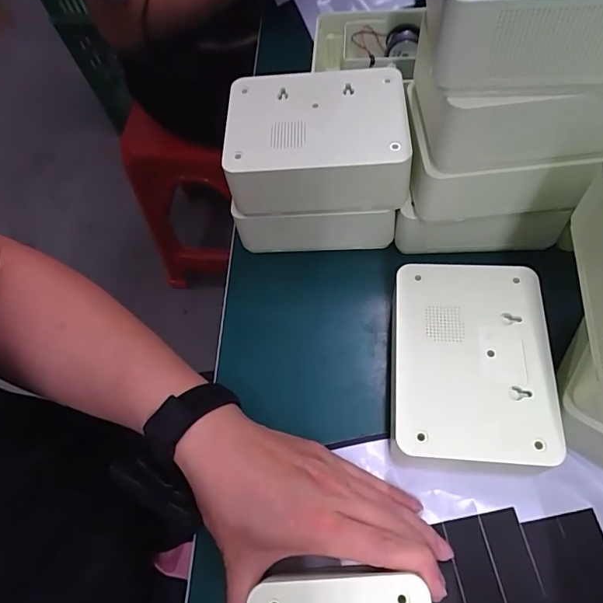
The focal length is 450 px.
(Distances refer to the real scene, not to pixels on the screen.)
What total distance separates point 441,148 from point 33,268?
304 mm

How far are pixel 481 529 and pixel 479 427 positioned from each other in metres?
0.077

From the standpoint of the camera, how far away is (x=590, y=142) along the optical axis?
10.75 inches

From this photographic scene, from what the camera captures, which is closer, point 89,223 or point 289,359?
point 289,359

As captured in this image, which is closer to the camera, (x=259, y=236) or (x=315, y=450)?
(x=315, y=450)

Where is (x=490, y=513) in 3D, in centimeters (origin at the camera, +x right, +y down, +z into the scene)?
(12.8, 14.3, 30.6)

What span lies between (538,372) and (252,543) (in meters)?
0.208

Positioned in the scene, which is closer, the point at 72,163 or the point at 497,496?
the point at 497,496

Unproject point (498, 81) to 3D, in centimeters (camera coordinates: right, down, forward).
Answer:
(10.9, -12.2, 24.0)

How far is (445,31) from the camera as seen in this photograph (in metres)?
0.224

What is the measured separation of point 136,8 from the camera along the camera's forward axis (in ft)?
1.648

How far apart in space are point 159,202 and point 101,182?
486 millimetres

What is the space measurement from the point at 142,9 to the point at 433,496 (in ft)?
1.859

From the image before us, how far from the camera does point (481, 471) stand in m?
0.317

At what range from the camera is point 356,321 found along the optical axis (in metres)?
0.388

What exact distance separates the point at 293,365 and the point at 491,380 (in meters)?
0.155

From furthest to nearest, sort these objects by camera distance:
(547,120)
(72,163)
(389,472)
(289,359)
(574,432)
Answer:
(72,163)
(289,359)
(389,472)
(574,432)
(547,120)

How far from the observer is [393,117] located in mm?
364

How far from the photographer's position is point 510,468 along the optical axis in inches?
12.31

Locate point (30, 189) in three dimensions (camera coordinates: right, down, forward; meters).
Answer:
(-0.889, -0.371, 1.505)

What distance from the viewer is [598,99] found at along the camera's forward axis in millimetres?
243

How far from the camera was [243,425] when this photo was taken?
1.013 feet

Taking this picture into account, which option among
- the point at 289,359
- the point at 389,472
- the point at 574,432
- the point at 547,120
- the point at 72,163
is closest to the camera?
the point at 547,120
